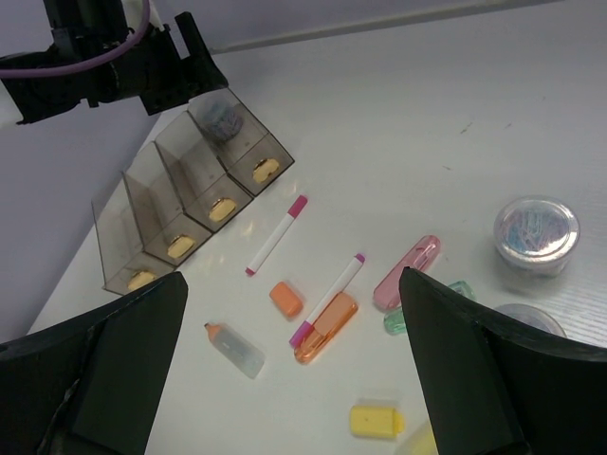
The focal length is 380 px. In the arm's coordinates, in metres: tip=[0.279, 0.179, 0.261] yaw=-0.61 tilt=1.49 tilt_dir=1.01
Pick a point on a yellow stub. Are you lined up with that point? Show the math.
Yellow stub: pixel (370, 421)
Where the gripper would land if lowered vertically: (434, 388)
Gap right in the picture ≈ -0.055 m
Gap up in the picture ≈ -0.023 m
Picture right, in the arm's axes = (cos(yaw), sin(yaw)) = (cos(-0.61), sin(-0.61)) = (0.820, -0.573)
Picture up, in the arm's axes = (-sin(yaw), cos(yaw)) = (0.573, 0.820)
Move = gap right · picture right + gap up · picture up = -0.055 · (0.820, -0.573) + (-0.023) · (0.573, 0.820) = (-0.058, 0.013) m
Target = tip + move = (0.279, 0.179) + (-0.058, 0.013) = (0.221, 0.192) m
Length of the move = √((-0.058)² + 0.013²) = 0.059 m
Lined up (within 0.02 m)? 0.059 ≥ 0.02, so no
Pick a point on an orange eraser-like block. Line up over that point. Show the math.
Orange eraser-like block: pixel (289, 303)
Where the gripper would land if lowered vertically: (434, 388)
Gap right in the picture ≈ -0.135 m
Gap up in the picture ≈ 0.100 m
Picture right, in the arm's axes = (cos(yaw), sin(yaw)) = (cos(-0.61), sin(-0.61)) = (0.820, -0.573)
Picture up, in the arm's axes = (-sin(yaw), cos(yaw)) = (0.573, 0.820)
Move = gap right · picture right + gap up · picture up = -0.135 · (0.820, -0.573) + 0.100 · (0.573, 0.820) = (-0.053, 0.159) m
Target = tip + move = (0.279, 0.179) + (-0.053, 0.159) = (0.226, 0.338) m
Length of the move = √((-0.053)² + 0.159²) = 0.168 m
Lined up before the move (within 0.02 m)? 0.168 ≥ 0.02, so no
